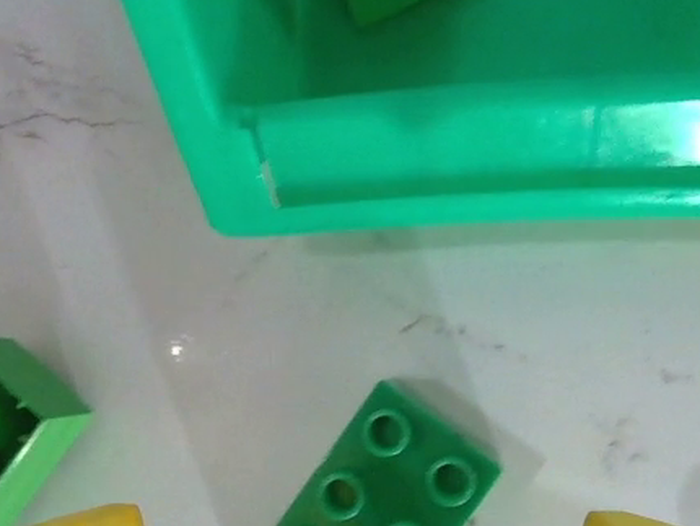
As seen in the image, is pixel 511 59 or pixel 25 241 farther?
pixel 25 241

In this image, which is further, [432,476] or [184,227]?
[184,227]

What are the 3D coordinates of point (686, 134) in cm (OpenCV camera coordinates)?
(5.8, -2.2, 11.0)

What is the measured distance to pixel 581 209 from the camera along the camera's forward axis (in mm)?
121

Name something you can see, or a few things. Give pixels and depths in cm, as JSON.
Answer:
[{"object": "marble table", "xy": [655, 373], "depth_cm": 14.1}]

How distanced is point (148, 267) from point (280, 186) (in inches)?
2.34

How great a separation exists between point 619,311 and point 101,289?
130 millimetres

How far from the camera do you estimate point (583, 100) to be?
4.30 inches

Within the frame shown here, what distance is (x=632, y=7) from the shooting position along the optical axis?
150mm

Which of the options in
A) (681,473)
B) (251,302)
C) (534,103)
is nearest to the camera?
(534,103)

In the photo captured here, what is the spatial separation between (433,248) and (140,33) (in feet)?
0.26

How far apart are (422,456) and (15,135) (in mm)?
143

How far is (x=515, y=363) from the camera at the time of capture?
0.485 feet

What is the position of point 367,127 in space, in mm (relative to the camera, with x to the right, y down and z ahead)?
(3, -24, 117)

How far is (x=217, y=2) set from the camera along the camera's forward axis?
119 mm

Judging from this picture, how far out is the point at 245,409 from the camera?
0.519 ft

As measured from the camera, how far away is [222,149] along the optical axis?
0.397 feet

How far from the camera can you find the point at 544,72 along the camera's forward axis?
0.497 feet
